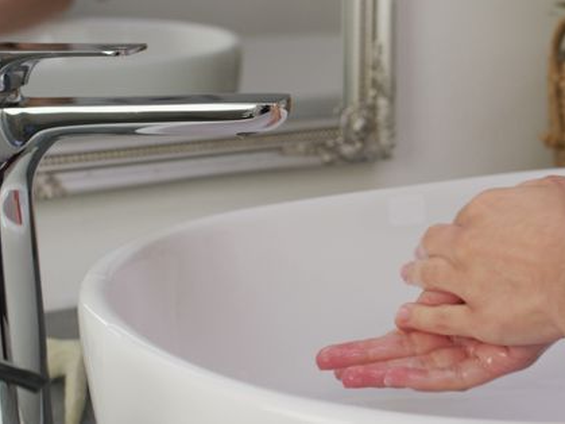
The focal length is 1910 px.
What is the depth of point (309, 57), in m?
1.362
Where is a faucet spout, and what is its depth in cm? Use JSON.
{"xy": [143, 116], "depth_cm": 95.3}
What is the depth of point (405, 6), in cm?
141.8
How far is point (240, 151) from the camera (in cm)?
135.3
